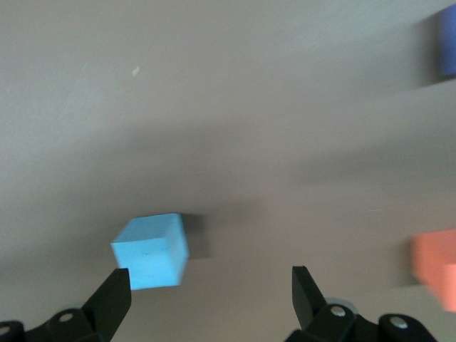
**Would the blue block near (149, 247) be close enough for the gripper if its fingertips can move just 10 inches? Yes or no?**
Yes.

**Taking the orange block near (434, 247) as the reference point, is the blue block near (149, 247) to the right or to the left in the picture?**
left

